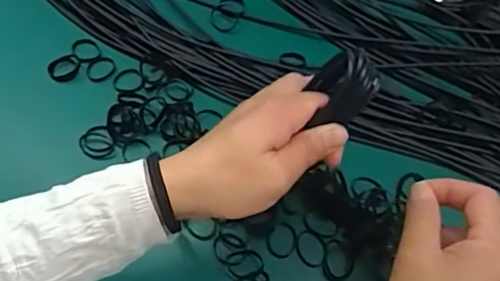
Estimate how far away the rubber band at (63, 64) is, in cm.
50.5
